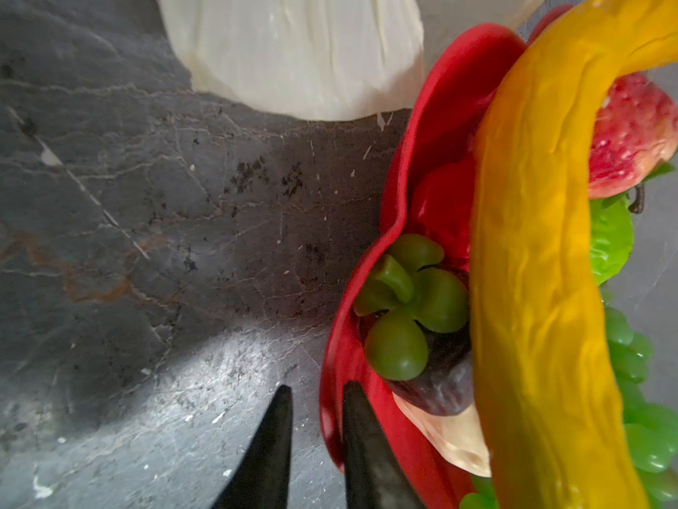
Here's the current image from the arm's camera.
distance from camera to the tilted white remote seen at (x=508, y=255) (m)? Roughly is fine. The camera can't see the tilted white remote from here.
Depth order question: does the surface at (x=35, y=405) come after the surface at (x=471, y=466) going away from the camera? No
